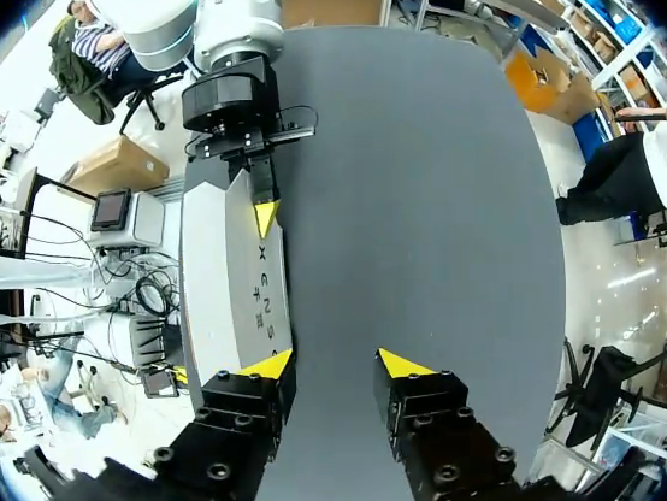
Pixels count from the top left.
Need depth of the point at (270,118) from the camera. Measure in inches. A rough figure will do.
8 in from the camera.
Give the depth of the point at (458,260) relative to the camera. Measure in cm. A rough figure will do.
Estimated at 35 cm.
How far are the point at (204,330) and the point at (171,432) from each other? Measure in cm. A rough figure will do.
About 156 cm.
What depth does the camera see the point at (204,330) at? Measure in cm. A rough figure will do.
Roughly 17 cm from the viewpoint.
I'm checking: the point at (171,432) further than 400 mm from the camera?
Yes
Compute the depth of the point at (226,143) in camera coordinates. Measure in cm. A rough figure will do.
Approximately 21 cm.
